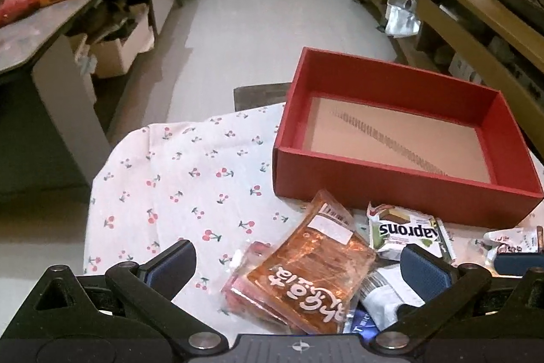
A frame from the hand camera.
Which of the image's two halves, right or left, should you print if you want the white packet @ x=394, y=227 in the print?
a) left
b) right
b) right

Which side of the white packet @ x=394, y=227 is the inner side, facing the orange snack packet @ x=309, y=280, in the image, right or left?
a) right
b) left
b) left

